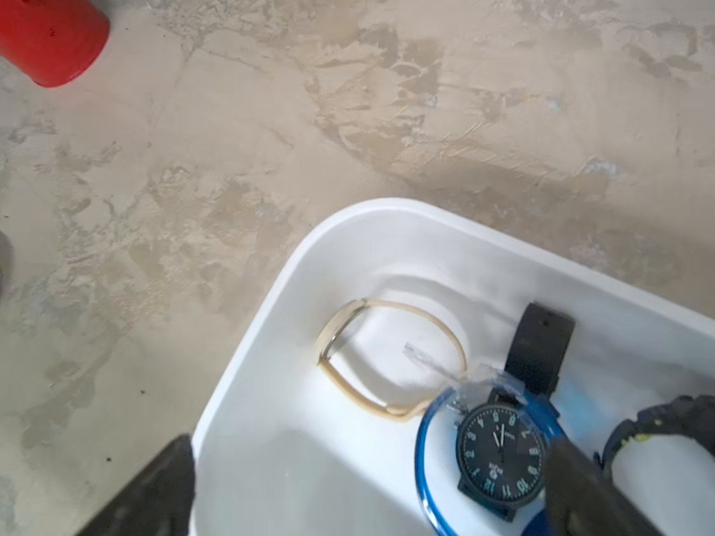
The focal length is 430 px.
How far apart are the white plastic storage box at (427,210) and the blue translucent watch at (498,461) in real space, point to point?
11.2 centimeters
How much farther than the white plastic storage box at (427,210) is the point at (563,53) from the camera?
7.8 centimeters
How far away from the viewer does the point at (454,440) sit?
21.9 centimeters
nearer the camera? the point at (192,271) or the blue translucent watch at (498,461)
the blue translucent watch at (498,461)
What's the as-the-crow-flies distance from the point at (454,440) to the point at (192,271)?
19.4 centimeters
Please report the distance between the lens and the point at (516,64).
27.3 centimeters
The point at (184,397): more than 10 centimeters from the lens or not? (yes/no)
yes
Camera distance of the point at (574,152)?
24.4 centimeters
